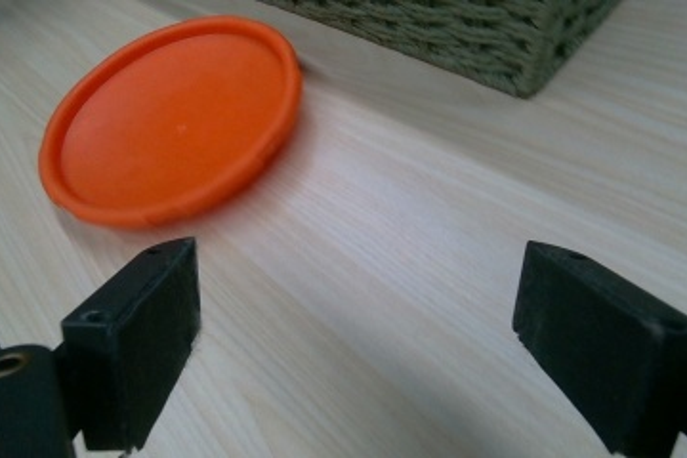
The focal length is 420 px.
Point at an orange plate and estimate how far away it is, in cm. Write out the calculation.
Location: (172, 123)
Endpoints: (45, 188), (297, 62)
Span in the image = sqrt((297 - 45)^2 + (188 - 62)^2) = 282 px
Real span ≈ 14.4 cm
Depth = focal length * real span / span in the image = 420 * 14.4 / 282 = 21.4 cm
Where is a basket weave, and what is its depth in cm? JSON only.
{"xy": [502, 42], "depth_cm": 18.3}
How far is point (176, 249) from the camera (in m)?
0.088
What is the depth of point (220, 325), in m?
0.173
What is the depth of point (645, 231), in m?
0.152
